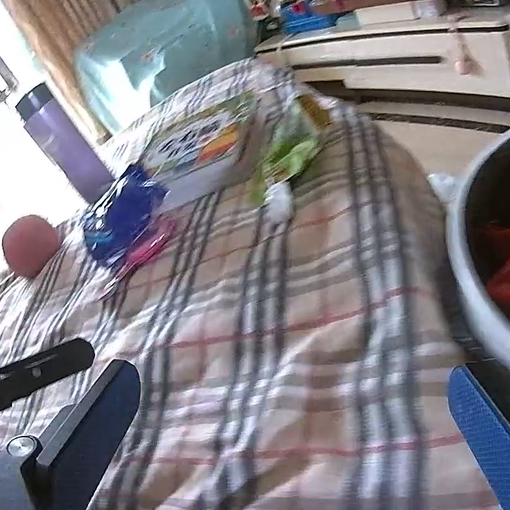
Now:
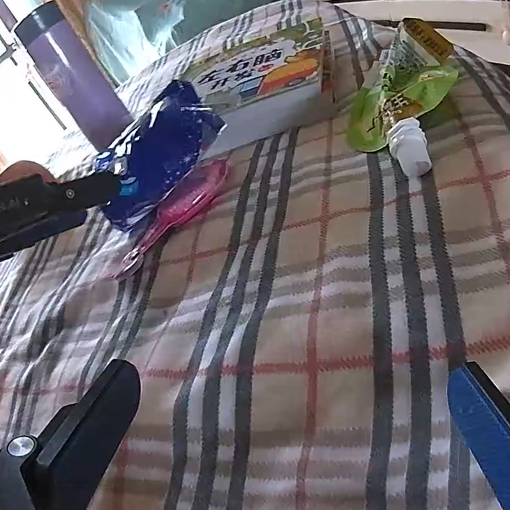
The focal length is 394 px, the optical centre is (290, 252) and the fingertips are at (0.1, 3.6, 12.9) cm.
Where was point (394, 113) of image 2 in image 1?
[272, 179]
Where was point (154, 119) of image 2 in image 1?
[119, 191]
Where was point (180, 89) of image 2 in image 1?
[134, 171]
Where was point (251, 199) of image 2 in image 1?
[186, 243]
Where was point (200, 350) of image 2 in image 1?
[146, 338]
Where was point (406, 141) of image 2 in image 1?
[275, 199]
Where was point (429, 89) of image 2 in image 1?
[294, 160]
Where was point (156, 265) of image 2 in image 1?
[126, 290]
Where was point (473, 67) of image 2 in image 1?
[351, 128]
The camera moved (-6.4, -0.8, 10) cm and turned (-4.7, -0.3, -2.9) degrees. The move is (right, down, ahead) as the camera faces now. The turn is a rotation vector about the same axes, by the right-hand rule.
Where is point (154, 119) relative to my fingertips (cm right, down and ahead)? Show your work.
In image 1: (119, 191)
Lens distortion: too large to triangulate
Depth ~ 21.5 cm
Right of the camera ~ -8.1 cm
Down from the camera ~ -7.9 cm
From the fingertips = (right, down, depth) - fingertips = (-8.1, -7.9, 21.5) - (0.1, 3.6, 12.9) = (-8.2, -11.5, 8.6) cm
Between the fingers? no
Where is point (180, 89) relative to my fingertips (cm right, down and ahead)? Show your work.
In image 1: (134, 171)
Lens distortion: too large to triangulate
Depth ~ 21.0 cm
Right of the camera ~ -6.5 cm
Down from the camera ~ -9.6 cm
From the fingertips = (right, down, depth) - fingertips = (-6.5, -9.6, 21.0) - (0.1, 3.6, 12.9) = (-6.6, -13.2, 8.1) cm
Between the fingers? no
